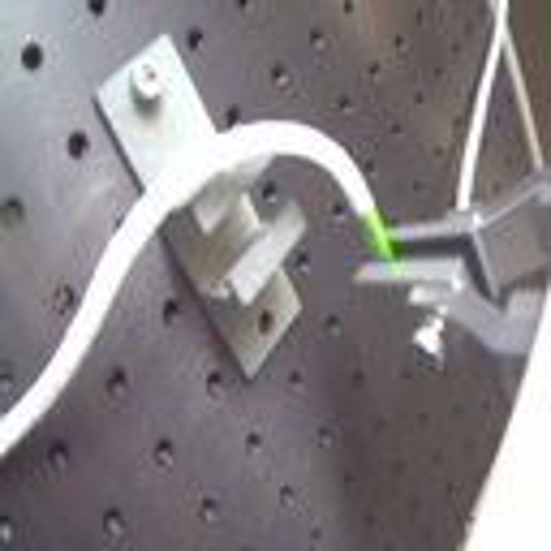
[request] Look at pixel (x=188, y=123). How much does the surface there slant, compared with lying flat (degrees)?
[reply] About 1°.
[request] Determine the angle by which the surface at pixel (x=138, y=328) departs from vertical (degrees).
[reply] About 90°.
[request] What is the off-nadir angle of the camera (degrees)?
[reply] About 36°.
